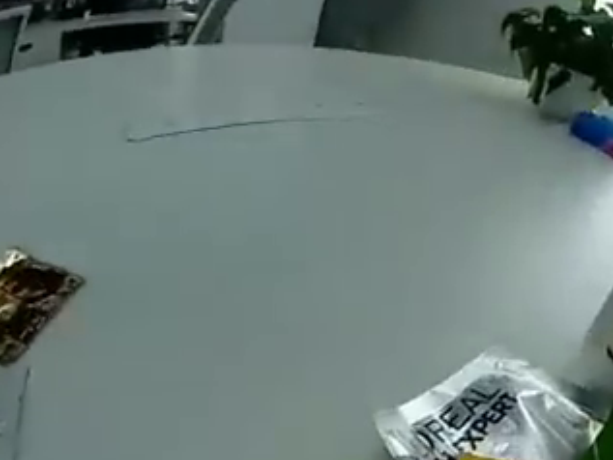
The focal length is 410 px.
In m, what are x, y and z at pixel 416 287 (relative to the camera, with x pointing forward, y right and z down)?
(0.201, 0.056, 0.029)

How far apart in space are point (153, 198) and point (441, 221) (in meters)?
0.193

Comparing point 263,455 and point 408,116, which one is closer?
point 263,455

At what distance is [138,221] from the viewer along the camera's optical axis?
23.1cm

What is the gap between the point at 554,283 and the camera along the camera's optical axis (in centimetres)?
21.6

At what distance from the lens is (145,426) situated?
0.123 metres

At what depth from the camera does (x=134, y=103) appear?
0.435 metres

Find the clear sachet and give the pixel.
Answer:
(478, 418)

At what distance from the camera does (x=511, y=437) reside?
0.109 m

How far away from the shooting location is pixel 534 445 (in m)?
0.105

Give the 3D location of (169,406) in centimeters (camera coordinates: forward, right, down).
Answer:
(13.1, -5.3, 5.9)

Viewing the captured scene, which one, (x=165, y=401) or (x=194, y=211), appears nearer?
(x=165, y=401)

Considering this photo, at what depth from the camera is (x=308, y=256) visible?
0.708 ft

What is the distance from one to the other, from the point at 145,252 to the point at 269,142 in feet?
0.595

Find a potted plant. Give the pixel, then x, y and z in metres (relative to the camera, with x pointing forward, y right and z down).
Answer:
[581, 45], at (0.671, 0.548, -0.425)

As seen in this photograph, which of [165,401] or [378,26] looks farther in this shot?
[378,26]

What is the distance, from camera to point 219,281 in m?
0.193

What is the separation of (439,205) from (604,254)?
0.459 feet

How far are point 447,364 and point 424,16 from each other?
10.329ft

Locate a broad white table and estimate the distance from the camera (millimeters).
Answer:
(256, 254), 213 millimeters
